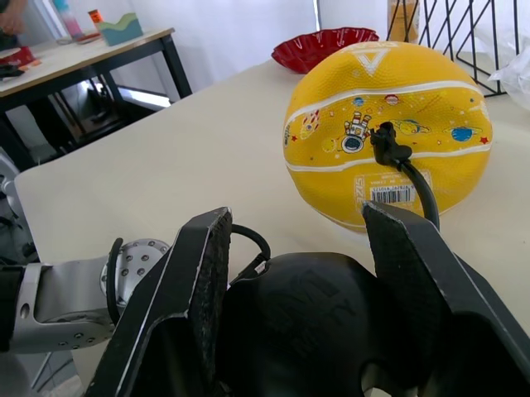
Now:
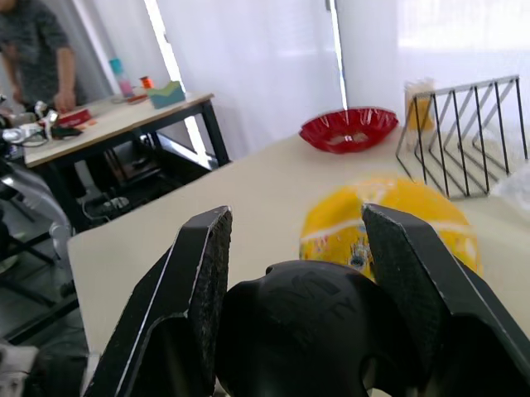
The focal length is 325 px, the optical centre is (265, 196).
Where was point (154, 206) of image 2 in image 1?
[113, 138]
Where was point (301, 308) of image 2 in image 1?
on the gripper
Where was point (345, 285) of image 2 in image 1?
on the gripper
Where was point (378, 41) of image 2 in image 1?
out of view
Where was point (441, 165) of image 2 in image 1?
hidden
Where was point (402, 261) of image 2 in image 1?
on the gripper
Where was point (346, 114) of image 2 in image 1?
[320, 35]
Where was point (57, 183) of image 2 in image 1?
[0, 129]
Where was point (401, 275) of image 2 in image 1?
on the gripper
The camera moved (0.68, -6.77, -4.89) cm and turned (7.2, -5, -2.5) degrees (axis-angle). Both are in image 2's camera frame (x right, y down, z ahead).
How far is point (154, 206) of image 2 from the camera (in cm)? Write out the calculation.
Same point in image 1: (113, 138)
Lens distortion: small
Corrected for the turn = (113, 138) rotated by (-7.2, 5, 2.5) degrees = (150, 175)
Parallax in y = 175 − 206 = -31 px
Pixels from centre = 175 − 196 = -21 px
Depth = (focal length × move down − pixels from centre × move ahead) / parallax = (325 × (-6.77) − (-21) × (-4.89)) / (-31) = (-2200.25 − 102.69) / (-31) = -2302.94 / (-31) = 74.3 cm
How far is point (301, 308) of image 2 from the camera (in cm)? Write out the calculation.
Same point in image 1: it moves with the camera, so can't triangulate
Depth ≈ 7.1 cm
